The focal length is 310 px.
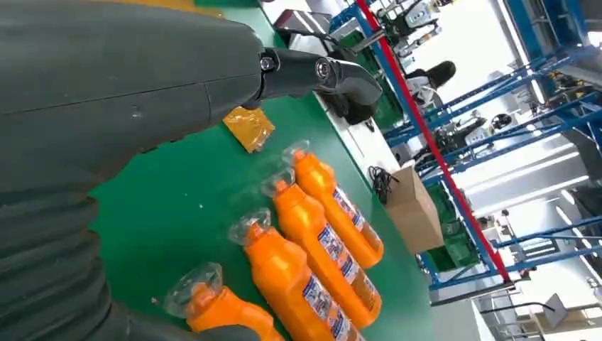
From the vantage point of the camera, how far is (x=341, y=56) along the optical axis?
926 millimetres

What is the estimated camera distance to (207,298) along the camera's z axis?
0.268m

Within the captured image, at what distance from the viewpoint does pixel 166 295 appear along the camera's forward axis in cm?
28.2

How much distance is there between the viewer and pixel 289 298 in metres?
0.348
